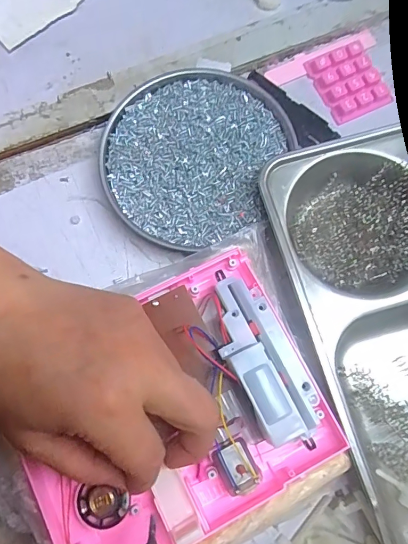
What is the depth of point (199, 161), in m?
0.29
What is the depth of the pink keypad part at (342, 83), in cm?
32.9
